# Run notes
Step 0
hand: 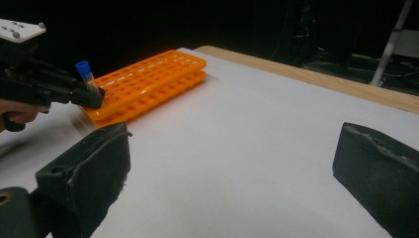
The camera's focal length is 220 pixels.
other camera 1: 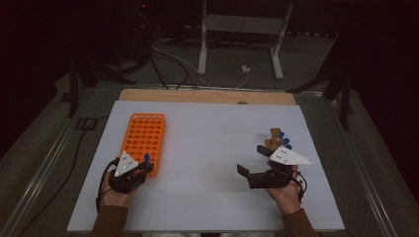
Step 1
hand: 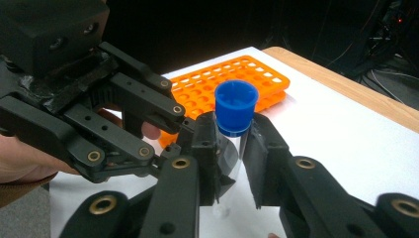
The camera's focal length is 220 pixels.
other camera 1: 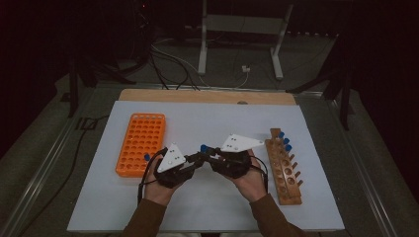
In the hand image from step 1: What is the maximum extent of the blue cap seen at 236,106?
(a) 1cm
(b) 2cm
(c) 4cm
(b)
